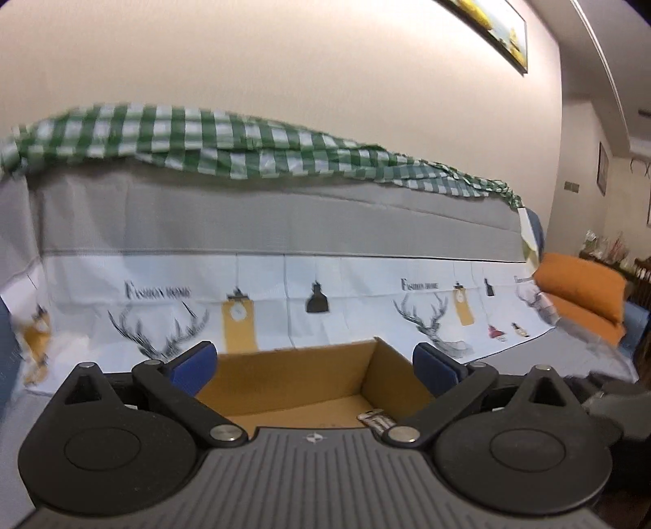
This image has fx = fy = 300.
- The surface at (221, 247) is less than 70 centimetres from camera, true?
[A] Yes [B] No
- [A]
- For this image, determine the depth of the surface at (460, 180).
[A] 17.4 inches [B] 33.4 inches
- [B]
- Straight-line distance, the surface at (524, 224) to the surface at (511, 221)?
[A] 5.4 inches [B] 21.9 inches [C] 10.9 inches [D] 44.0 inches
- [A]
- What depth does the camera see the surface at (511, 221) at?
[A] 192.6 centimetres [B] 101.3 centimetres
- [B]
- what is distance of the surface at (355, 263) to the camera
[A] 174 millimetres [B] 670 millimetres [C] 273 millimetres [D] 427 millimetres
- [B]
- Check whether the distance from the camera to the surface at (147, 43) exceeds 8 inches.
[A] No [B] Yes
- [B]
